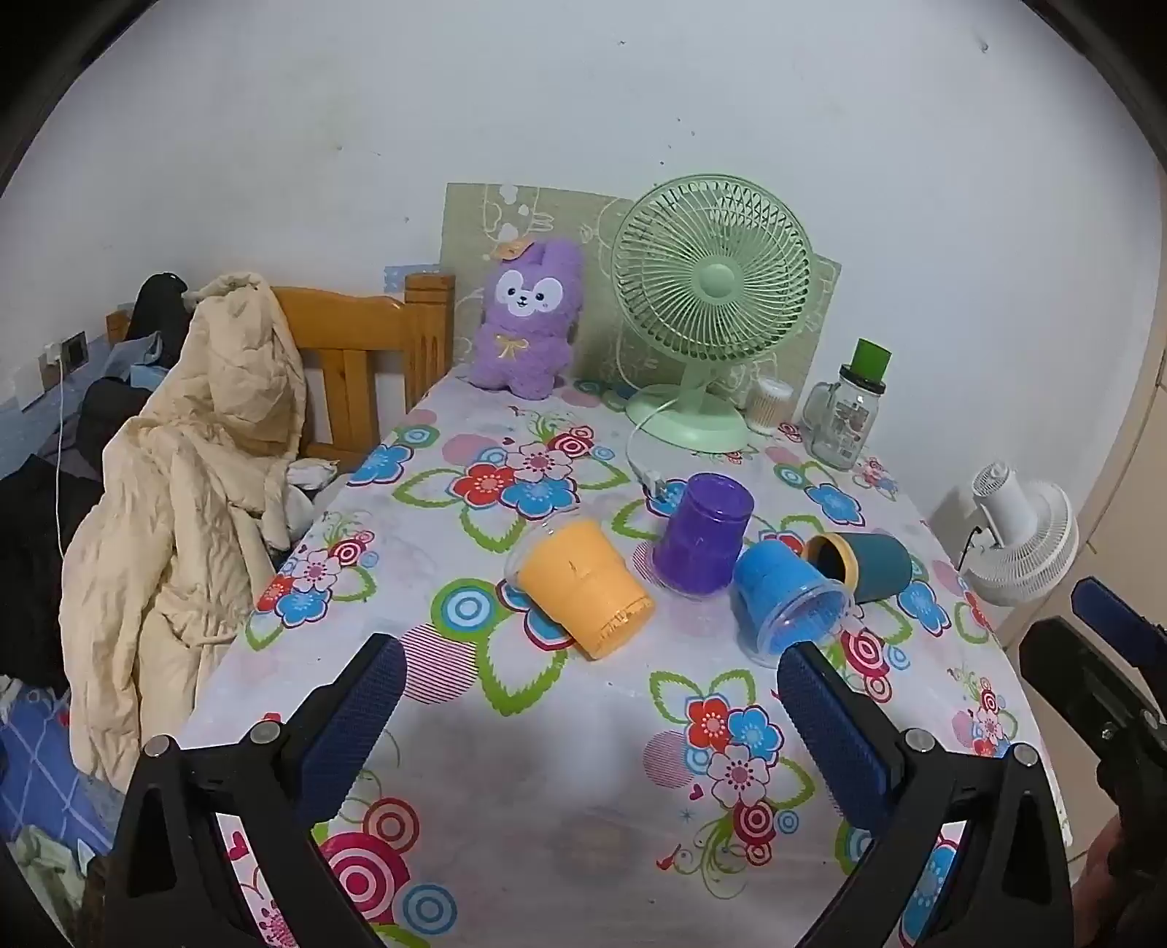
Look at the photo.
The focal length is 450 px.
How wide must the gripper open to fit around the purple cup? Tell me briefly.
Something like 58 millimeters.

Can you estimate how far the green fan @ (x=711, y=258) is from the purple plush toy @ (x=532, y=297)? Tell me briefly.
248 millimeters

I need to know which of the green fan and the purple plush toy is farther from the camera. Tell me briefly.
Probably the purple plush toy.

Measure longest side of the purple cup. Tell me briefly.
I'd say 93 millimeters.

